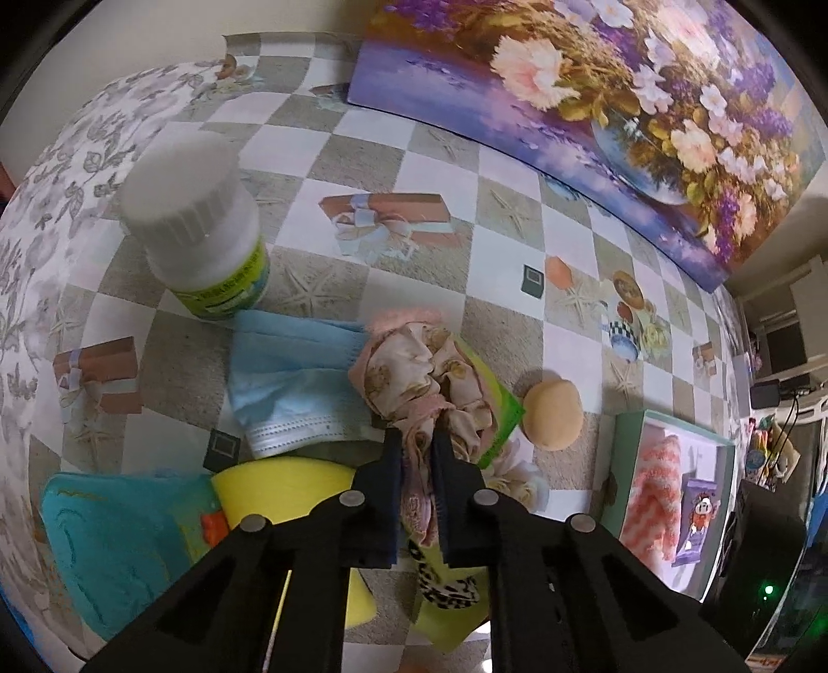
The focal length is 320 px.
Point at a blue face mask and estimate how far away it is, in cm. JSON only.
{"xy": [291, 391], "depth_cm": 14.6}
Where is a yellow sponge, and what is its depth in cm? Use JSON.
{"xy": [280, 489], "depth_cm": 12.8}
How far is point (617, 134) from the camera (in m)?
0.211
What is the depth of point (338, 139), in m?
0.218
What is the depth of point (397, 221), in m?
0.211
